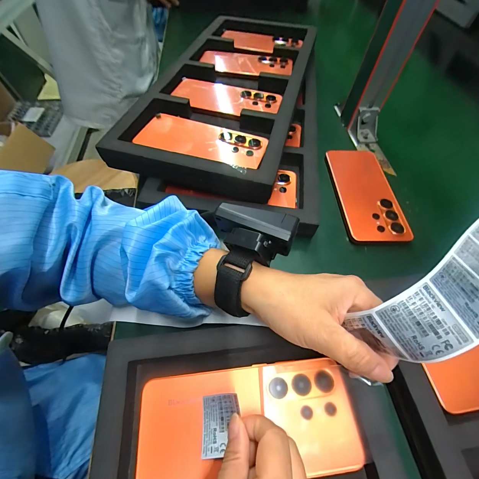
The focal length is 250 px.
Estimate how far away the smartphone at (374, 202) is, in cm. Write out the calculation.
Edges: (354, 150), (383, 243)
Actual size across the view ~ 13.7 cm
Apparent size = sqrt((383 - 354)**2 + (243 - 150)**2) = 97 px
Distance from the camera = focal length * actual size / apparent size = 250 * 13.7 / 97 = 35.3 cm
